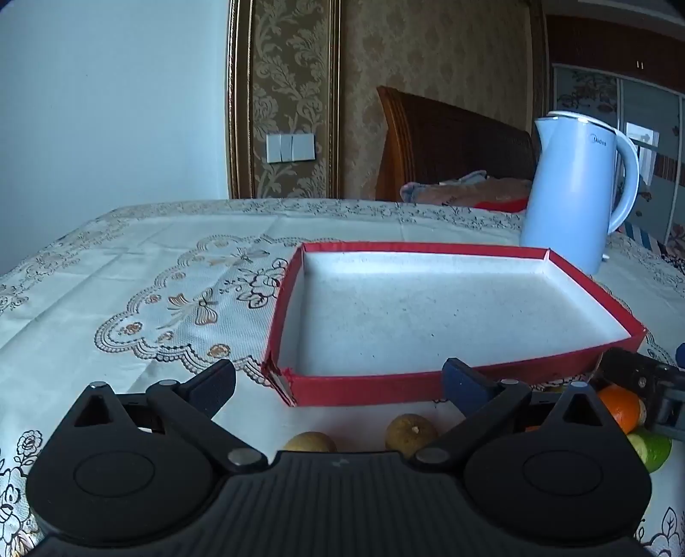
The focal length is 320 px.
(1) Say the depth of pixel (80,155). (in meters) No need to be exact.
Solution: 0.65 m
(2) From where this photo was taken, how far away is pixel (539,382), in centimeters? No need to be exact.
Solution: 19 cm
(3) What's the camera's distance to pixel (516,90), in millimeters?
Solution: 1876 mm
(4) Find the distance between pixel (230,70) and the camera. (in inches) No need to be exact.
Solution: 29 in
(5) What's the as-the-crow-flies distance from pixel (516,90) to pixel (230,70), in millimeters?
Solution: 2239 mm
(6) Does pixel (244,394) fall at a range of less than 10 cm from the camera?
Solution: No
